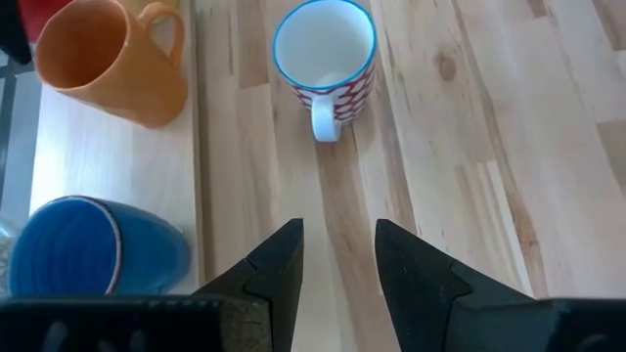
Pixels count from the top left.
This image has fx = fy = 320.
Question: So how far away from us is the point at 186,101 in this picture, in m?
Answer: 0.334

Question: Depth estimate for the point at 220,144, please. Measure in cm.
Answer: 36.6

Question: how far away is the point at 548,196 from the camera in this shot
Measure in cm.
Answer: 29.2

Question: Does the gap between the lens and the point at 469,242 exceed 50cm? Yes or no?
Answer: no

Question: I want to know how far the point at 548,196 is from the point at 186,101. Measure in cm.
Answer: 36.9

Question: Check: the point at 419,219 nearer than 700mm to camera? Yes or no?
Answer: yes

